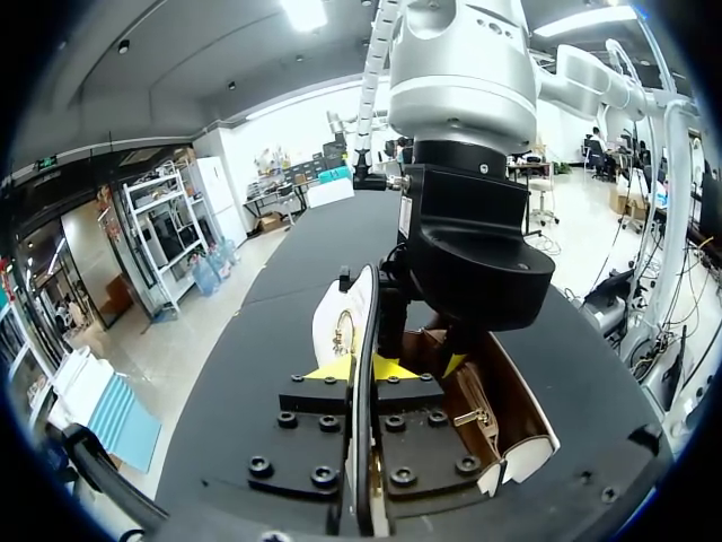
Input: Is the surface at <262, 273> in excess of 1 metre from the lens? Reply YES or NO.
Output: NO.
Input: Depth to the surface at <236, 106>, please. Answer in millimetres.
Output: 3810 millimetres.
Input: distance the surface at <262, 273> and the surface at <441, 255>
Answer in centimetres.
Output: 73.6 centimetres.
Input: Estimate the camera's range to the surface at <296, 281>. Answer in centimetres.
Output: 63.5 centimetres.
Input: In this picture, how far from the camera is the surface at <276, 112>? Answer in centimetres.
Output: 440.2 centimetres.
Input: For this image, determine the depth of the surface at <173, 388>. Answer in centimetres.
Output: 133.6 centimetres.
